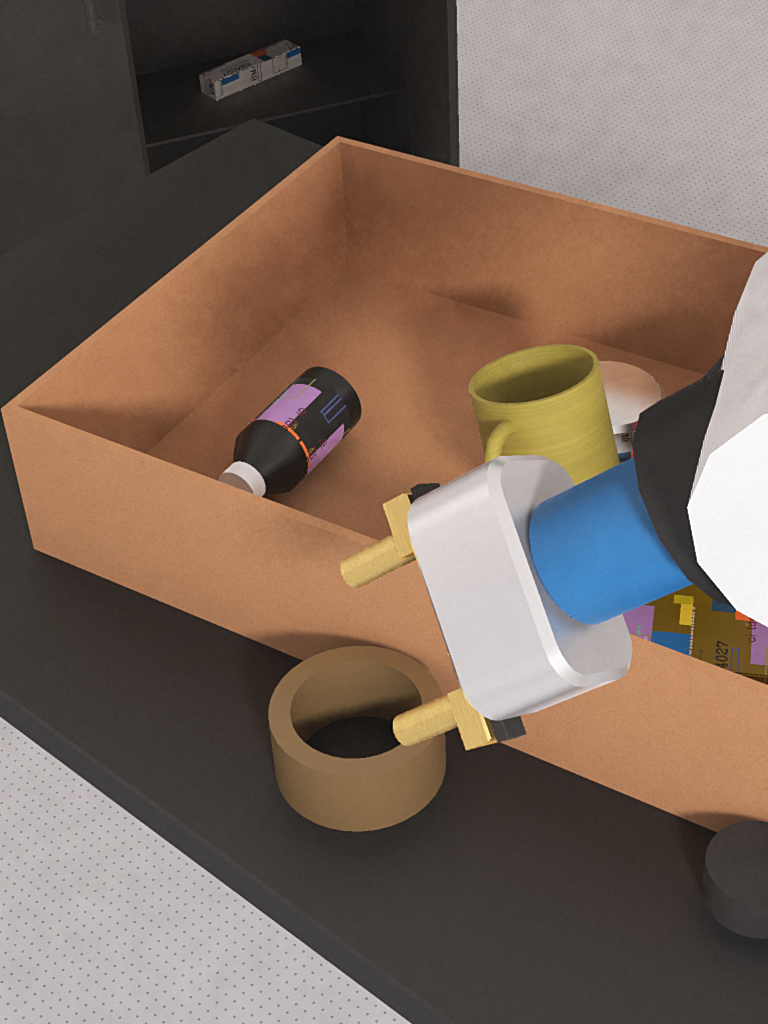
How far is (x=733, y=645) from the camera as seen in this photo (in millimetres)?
1056

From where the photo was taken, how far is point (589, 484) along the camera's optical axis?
0.644 meters

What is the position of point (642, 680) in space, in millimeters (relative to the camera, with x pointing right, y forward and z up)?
(139, 923, -91)

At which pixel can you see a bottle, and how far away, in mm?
[293,433], 1175 mm

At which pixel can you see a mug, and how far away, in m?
(551,420), 1.078 m

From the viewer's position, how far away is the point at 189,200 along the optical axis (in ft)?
4.987

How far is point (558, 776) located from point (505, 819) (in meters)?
0.045

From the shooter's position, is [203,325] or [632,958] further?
[203,325]

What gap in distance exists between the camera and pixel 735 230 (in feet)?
10.202

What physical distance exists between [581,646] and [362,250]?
794mm

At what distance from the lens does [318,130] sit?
3.280m

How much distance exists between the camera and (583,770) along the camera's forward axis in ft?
3.266

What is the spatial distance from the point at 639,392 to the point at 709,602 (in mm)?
193

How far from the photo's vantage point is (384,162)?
133.0 cm

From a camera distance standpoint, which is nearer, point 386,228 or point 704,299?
point 704,299

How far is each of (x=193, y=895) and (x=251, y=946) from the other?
10.5 cm

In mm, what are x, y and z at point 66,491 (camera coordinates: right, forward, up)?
(-205, 1111, 13)

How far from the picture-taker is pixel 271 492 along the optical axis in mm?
1180

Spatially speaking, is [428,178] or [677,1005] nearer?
[677,1005]
